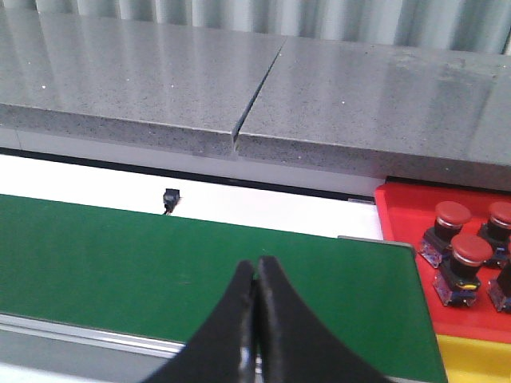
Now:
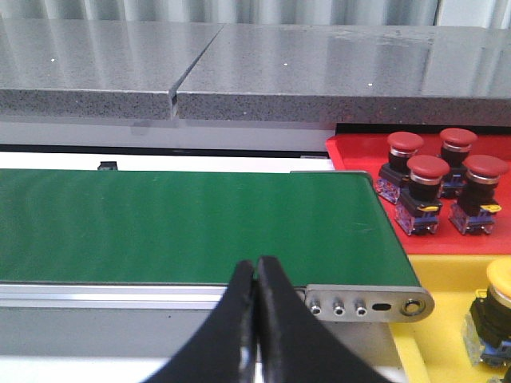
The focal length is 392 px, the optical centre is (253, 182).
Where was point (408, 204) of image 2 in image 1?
[447, 278]
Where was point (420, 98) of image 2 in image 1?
[474, 162]
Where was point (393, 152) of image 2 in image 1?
[439, 220]
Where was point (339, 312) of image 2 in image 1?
out of view
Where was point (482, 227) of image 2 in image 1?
out of view
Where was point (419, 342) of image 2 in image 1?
out of view
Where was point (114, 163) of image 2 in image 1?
[177, 191]
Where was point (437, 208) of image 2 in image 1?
[476, 287]
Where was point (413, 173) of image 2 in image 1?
[456, 252]
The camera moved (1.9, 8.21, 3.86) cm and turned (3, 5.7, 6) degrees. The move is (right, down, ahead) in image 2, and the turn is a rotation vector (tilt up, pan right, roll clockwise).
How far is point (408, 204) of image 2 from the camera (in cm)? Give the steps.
In image 1: (447, 278)
Lens distortion: small
Corrected for the turn = (447, 278) rotated by (-3, -5.7, -6) degrees = (412, 277)
Parallax in y = 277 - 204 = 73 px
Pixels from centre = 277 - 182 = 95 px
Depth = (focal length * move down - pixels from centre * move ahead) / parallax = (392 * 8.21 - 95 * 3.86) / 73 = (3218.32 - 366.7) / 73 = 2851.62 / 73 = 39.1 cm
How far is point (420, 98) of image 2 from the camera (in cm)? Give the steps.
In image 1: (474, 162)
Lens distortion: small
Corrected for the turn = (474, 162) rotated by (-3, -5.7, -6) degrees = (423, 163)
Parallax in y = 163 - 98 = 65 px
Pixels from centre = 163 - 182 = -19 px
Depth = (focal length * move down - pixels from centre * move ahead) / parallax = (392 * 8.21 - (-19) * 3.86) / 65 = (3218.32 - (-73.34)) / 65 = 3291.66 / 65 = 50.6 cm
